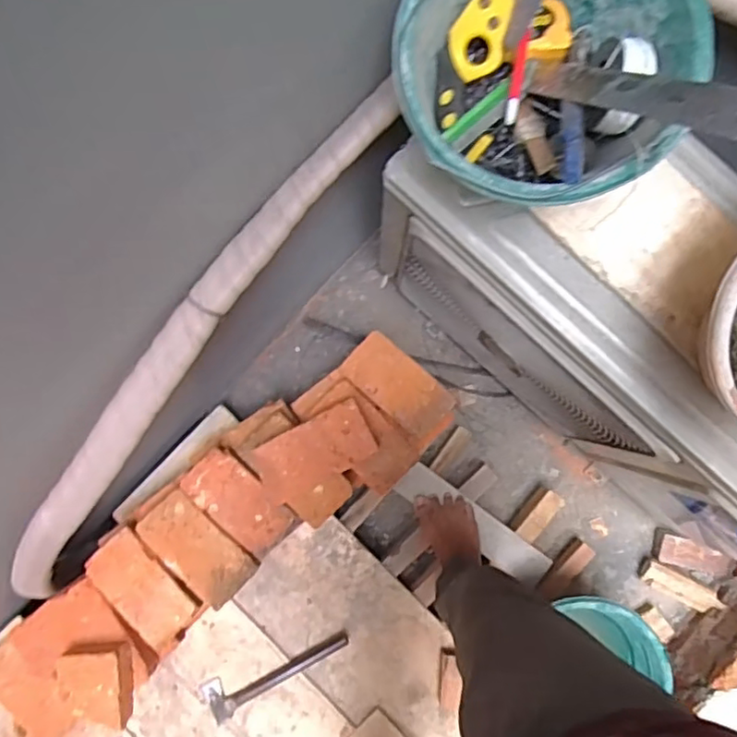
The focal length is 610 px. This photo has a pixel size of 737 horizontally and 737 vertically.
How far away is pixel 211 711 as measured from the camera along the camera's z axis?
112.6cm

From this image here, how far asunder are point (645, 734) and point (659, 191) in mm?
557

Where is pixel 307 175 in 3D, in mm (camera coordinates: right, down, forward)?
(-69, -217, 690)

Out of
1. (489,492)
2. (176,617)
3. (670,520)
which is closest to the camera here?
(176,617)

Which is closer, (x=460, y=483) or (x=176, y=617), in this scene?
(x=176, y=617)

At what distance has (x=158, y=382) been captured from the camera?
712mm

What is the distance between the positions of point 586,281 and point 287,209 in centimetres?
35.4

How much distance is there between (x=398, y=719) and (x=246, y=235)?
0.935 metres

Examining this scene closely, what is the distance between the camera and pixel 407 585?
1180mm

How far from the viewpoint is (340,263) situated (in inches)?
49.54

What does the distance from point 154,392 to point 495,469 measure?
0.744 metres

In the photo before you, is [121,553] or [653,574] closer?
[121,553]

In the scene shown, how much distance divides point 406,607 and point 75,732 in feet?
2.058

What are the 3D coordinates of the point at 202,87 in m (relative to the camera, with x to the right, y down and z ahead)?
(-0.252, -0.427, 0.933)

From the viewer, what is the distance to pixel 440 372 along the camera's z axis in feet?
4.167

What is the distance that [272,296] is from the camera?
123.1cm

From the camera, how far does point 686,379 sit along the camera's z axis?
2.320 ft

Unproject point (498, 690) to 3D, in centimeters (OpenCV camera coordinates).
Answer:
(11.5, 28.5, 54.4)

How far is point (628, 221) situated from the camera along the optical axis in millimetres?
700

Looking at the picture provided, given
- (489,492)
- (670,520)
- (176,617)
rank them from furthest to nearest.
1. (489,492)
2. (670,520)
3. (176,617)

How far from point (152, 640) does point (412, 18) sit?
967mm

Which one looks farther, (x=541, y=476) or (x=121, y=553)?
(x=541, y=476)

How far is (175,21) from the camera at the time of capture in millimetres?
878
